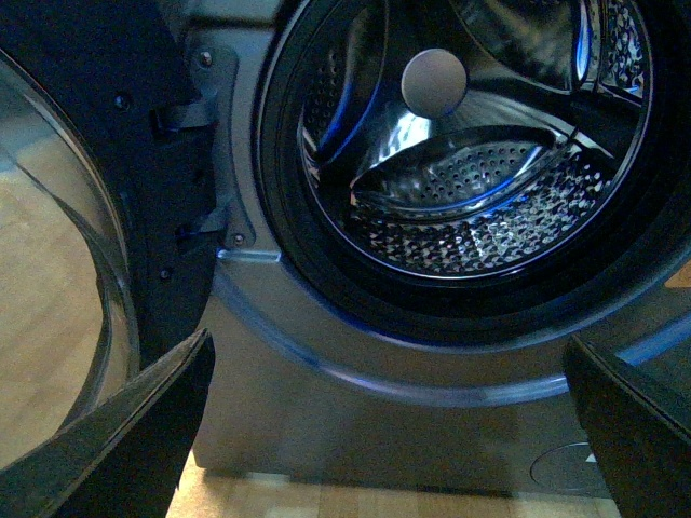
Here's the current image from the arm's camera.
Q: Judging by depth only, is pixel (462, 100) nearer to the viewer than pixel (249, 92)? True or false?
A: False.
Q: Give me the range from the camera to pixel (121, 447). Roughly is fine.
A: 7 cm.
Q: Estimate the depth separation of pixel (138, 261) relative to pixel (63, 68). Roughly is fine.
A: 7 cm.
